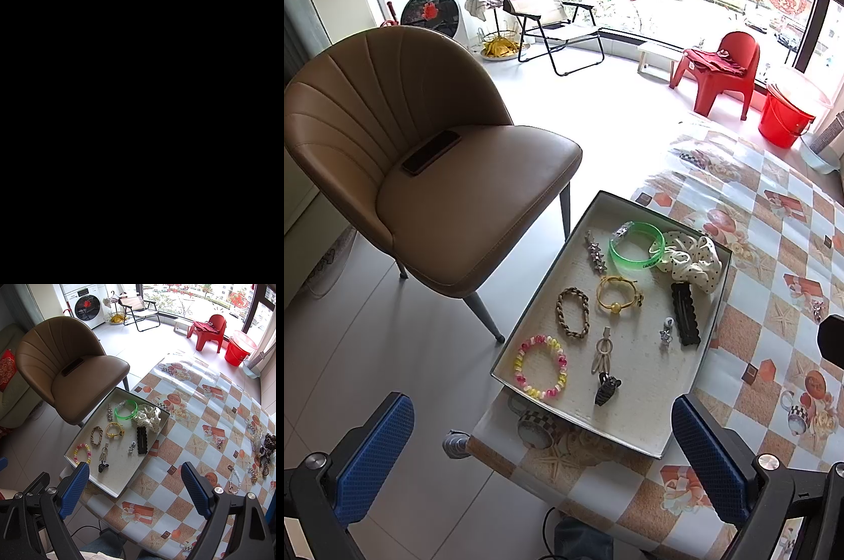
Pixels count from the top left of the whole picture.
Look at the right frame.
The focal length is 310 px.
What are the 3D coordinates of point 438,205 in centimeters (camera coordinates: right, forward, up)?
(-27.1, 62.5, 16.6)

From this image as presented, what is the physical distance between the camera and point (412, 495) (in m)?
0.722

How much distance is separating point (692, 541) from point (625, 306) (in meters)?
0.313

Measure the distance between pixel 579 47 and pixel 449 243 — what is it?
2.184 metres

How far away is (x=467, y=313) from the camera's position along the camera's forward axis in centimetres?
99.3

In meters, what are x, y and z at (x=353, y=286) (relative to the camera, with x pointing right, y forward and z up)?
(-0.840, 1.038, -0.011)

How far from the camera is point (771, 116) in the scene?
131.4 cm

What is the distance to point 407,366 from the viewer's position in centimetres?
90.9

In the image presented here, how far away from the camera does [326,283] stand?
3.396 ft

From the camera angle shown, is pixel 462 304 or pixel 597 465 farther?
pixel 462 304

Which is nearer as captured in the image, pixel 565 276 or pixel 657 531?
pixel 657 531

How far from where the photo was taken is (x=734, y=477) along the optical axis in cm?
6.4

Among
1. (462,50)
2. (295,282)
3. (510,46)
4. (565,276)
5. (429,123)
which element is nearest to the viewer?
(565,276)

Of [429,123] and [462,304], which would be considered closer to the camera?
[429,123]

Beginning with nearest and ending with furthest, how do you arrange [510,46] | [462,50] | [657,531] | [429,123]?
[657,531], [462,50], [429,123], [510,46]

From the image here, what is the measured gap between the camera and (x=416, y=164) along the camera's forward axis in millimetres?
684

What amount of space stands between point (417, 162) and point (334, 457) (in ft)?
2.567

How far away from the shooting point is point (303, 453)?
73.0 cm

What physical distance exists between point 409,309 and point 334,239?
0.462 metres

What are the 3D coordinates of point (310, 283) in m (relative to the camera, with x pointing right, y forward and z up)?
(-1.084, 1.013, 0.012)

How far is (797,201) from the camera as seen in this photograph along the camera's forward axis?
1.569 ft

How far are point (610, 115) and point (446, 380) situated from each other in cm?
145.9

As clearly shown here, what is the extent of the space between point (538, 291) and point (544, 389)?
115 millimetres
